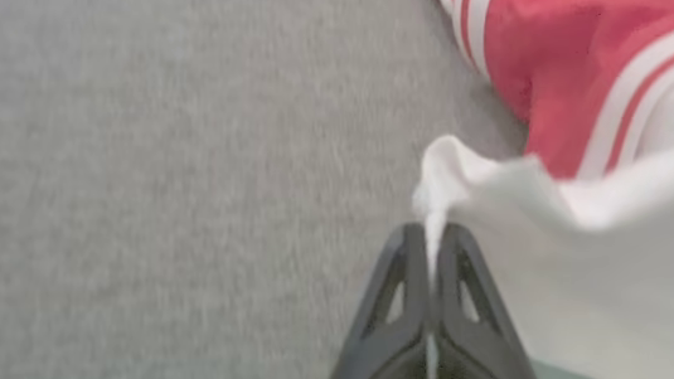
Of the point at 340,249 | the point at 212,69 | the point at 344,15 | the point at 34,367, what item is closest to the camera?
the point at 34,367

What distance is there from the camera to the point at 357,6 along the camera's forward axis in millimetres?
238

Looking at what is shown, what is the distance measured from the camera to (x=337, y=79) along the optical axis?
19.9 cm

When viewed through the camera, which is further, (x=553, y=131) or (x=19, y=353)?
(x=553, y=131)

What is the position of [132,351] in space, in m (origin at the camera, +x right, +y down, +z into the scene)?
(-0.040, 0.033, 0.130)

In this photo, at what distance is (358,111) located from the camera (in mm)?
188

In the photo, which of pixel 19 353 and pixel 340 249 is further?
pixel 340 249

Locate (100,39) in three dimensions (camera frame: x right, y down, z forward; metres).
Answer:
(-0.073, -0.047, 0.205)

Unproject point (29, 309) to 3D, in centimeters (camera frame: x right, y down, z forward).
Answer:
(-6.2, 2.5, 13.5)

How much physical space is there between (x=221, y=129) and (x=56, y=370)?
2.99 inches

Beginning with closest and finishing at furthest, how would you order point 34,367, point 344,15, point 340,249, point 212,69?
point 34,367, point 340,249, point 212,69, point 344,15

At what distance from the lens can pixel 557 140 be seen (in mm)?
153

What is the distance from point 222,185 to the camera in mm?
162

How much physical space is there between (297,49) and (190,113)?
0.047 m

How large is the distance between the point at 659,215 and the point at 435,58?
0.125 meters

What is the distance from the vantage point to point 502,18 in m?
0.173

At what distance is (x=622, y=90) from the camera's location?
0.128m

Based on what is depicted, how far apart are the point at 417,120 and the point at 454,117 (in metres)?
0.012

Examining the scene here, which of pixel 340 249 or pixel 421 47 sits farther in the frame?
pixel 421 47

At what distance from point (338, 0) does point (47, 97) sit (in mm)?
109

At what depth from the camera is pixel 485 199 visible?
101 mm

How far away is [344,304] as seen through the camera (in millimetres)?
140
